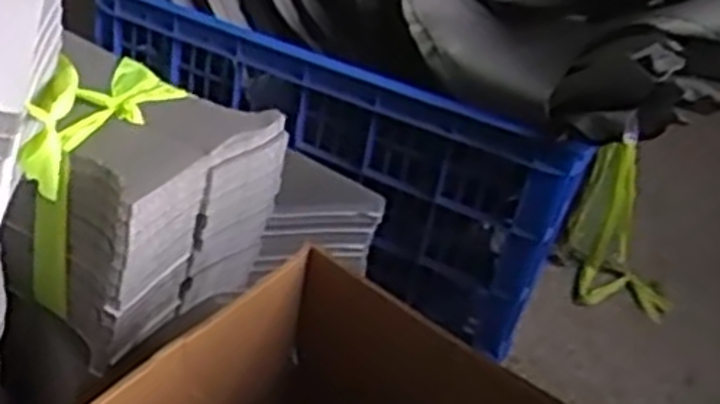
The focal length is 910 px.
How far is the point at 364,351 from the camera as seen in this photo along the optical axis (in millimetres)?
894

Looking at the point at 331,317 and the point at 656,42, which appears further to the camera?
the point at 656,42

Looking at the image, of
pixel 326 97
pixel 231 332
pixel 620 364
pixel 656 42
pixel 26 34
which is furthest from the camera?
pixel 620 364

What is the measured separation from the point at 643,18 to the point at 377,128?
385 mm

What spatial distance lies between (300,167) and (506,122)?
28.2cm

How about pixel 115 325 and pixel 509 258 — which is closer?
pixel 115 325

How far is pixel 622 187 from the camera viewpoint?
5.260 feet

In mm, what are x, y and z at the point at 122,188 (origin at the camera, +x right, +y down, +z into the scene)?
(-219, -12, 820)

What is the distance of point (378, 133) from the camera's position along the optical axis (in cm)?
136.6

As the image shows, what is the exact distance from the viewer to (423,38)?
1324mm

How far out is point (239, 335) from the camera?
2.696 ft

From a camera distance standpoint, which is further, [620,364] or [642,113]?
[620,364]

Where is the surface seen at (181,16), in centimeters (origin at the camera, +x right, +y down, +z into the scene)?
(-27.9, -29.2, 139.7)

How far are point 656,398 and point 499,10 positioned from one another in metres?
0.667

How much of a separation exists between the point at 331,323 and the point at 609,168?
833 millimetres

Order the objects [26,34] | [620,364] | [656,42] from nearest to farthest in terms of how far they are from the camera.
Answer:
[26,34], [656,42], [620,364]

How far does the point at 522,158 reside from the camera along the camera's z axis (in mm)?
1284

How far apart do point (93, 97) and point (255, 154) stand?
17.9 cm

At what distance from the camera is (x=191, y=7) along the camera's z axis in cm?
141.2

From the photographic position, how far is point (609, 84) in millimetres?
1223

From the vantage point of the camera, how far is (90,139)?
88.2 centimetres

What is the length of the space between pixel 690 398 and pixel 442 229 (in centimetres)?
48.2

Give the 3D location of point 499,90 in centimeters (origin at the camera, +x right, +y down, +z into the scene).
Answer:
(18.2, -15.1, 125.5)
